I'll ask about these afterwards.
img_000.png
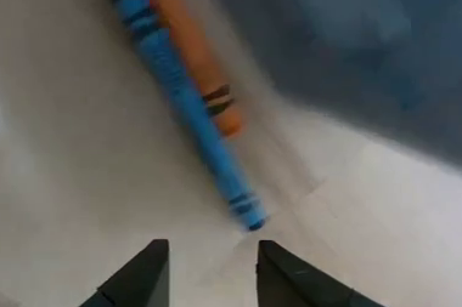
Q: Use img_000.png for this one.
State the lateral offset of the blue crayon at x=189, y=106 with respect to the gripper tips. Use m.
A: 0.009 m left
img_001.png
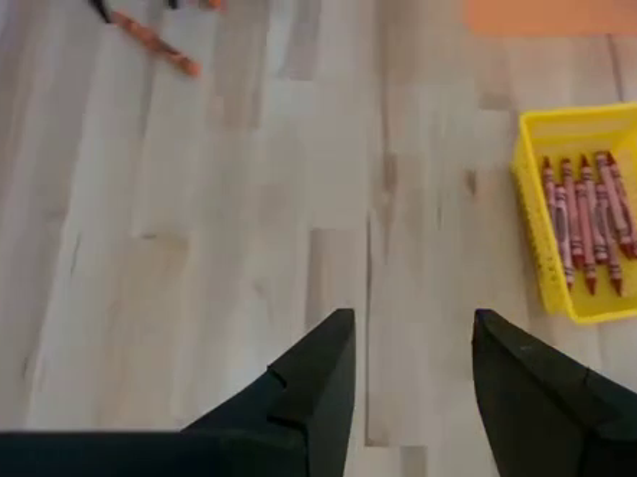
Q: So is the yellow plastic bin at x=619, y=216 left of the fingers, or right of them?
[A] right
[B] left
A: A
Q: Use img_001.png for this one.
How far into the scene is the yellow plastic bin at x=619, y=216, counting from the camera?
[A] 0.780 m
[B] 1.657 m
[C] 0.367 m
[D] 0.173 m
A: C
